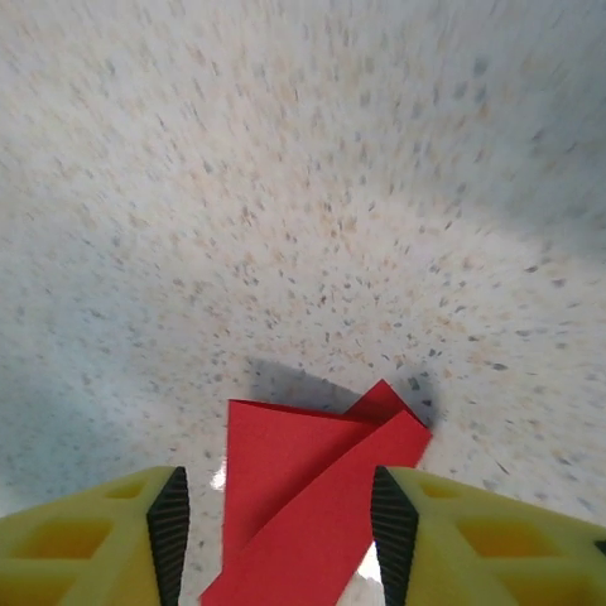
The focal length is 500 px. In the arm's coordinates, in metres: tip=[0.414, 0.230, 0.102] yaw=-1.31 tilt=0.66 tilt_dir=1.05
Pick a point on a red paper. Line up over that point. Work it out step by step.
Red paper: pixel (301, 466)
Spot straight below the gripper: (404, 403)
Error right in the picture ≈ -0.036 m
Error up in the picture ≈ -0.026 m
Picture right, in the arm's axes = (cos(yaw), sin(yaw)) = (cos(-1.31), sin(-1.31)) = (0.258, -0.966)
Picture up, in the arm's axes = (-sin(yaw), cos(yaw)) = (0.966, 0.258)
Move = error right × picture right + error up × picture up = -0.036 × (0.258, -0.966) + (-0.026) × (0.966, 0.258) = (-0.034, 0.028) m
Goal = tip + move = (0.414, 0.230) + (-0.034, 0.028) = (0.380, 0.258) m
Length of the move = √((-0.034)² + 0.028²) = 0.044 m
Lined up to begin with (within 0.02 m)? 0.044 ≥ 0.02, so no
